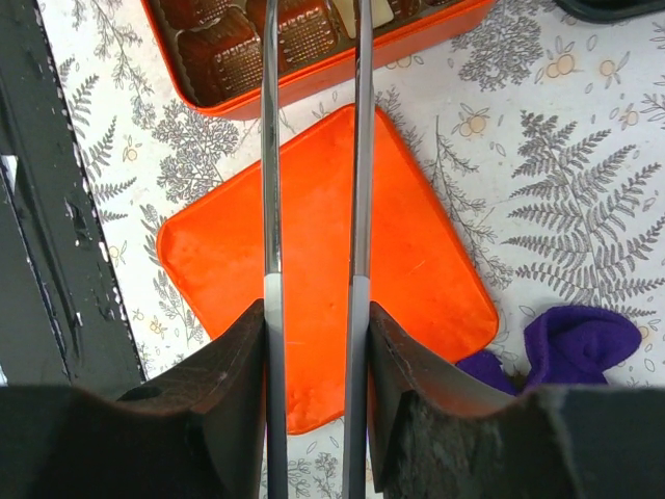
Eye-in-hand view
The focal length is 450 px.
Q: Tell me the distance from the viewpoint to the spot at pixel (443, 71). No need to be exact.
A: About 11 inches
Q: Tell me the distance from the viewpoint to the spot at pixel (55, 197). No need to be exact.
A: About 13 inches
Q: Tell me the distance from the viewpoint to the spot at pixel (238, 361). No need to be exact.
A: About 4 inches
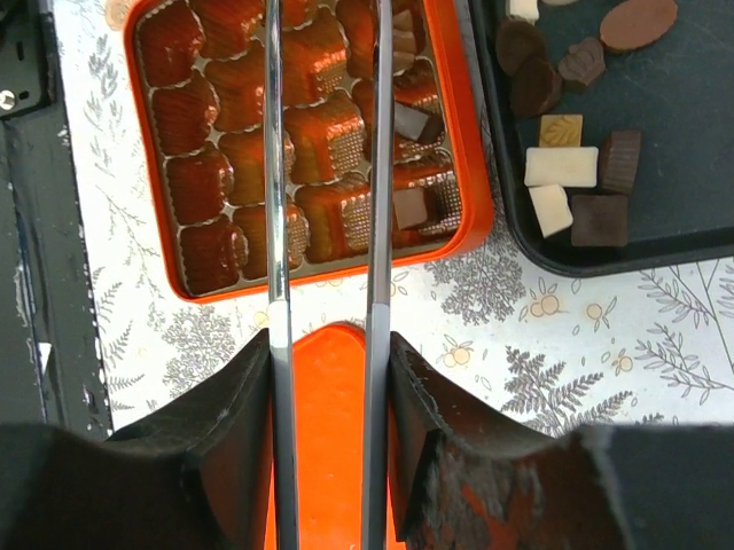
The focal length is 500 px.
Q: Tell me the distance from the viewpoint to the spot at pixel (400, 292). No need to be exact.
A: About 12 inches
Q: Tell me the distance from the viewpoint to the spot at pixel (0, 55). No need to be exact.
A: About 15 inches
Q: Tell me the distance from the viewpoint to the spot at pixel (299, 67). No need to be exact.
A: About 11 inches
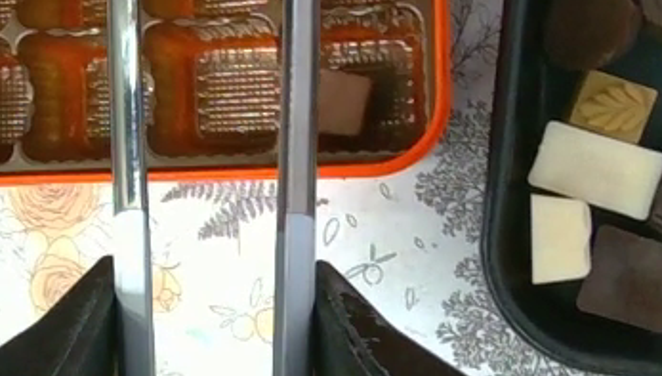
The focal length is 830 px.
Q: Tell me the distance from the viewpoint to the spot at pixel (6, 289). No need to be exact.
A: About 12 inches
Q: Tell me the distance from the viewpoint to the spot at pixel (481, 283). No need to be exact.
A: About 11 inches
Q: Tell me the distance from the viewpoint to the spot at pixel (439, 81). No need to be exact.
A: About 9 inches
